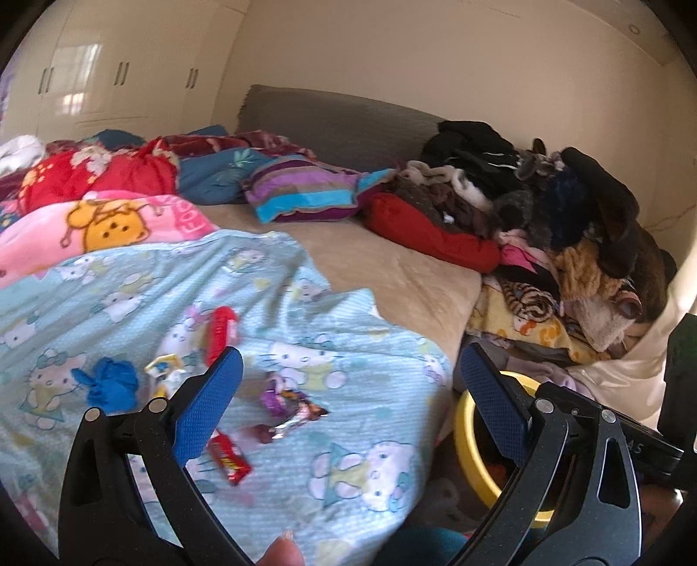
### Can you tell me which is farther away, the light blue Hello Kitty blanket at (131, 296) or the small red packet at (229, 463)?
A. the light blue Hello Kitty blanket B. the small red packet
A.

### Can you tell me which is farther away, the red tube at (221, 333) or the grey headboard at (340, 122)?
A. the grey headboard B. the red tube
A.

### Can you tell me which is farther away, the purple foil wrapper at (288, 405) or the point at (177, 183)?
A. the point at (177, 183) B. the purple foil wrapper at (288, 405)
A.

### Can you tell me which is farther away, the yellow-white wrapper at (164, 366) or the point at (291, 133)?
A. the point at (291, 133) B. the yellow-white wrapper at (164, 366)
A.

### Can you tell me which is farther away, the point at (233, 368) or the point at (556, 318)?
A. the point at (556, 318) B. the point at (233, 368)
A.

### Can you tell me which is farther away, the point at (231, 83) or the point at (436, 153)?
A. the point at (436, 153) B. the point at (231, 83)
B.

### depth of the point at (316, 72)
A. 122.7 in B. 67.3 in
B.

